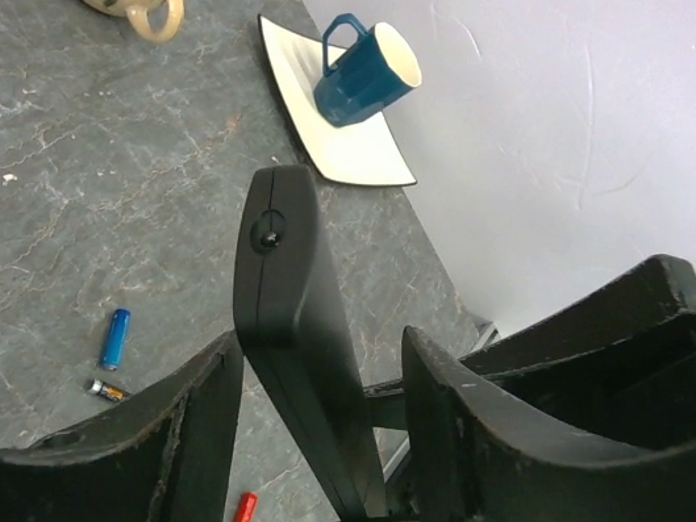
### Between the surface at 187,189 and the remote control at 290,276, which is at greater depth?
The surface at 187,189.

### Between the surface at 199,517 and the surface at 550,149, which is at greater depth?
The surface at 550,149.

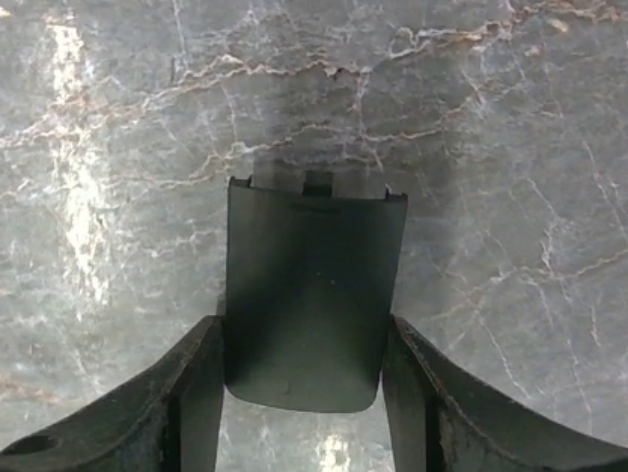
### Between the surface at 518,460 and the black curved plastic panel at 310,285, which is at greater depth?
The black curved plastic panel at 310,285.

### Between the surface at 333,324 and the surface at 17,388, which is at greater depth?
The surface at 17,388.

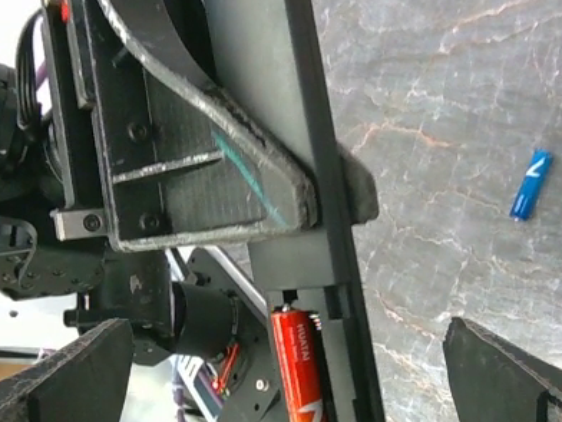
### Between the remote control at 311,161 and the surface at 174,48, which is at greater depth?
The surface at 174,48.

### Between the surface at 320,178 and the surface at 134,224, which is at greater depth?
The surface at 134,224.

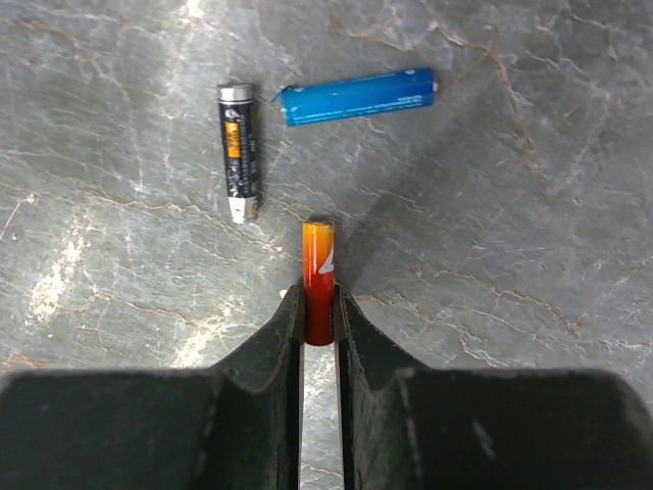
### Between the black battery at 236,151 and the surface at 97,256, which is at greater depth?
The surface at 97,256.

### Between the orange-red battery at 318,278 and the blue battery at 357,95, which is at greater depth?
The orange-red battery.

